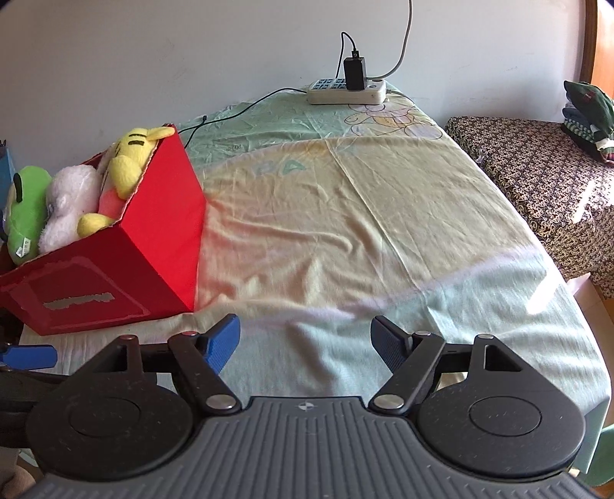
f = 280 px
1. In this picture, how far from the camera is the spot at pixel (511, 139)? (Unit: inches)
24.1 in
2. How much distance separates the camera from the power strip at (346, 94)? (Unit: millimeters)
524 mm
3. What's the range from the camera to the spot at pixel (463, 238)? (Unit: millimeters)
275 mm
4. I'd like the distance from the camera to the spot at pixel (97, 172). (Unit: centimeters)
24.7 cm
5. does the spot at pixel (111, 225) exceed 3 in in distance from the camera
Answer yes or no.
Yes
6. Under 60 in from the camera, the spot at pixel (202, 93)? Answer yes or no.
Yes
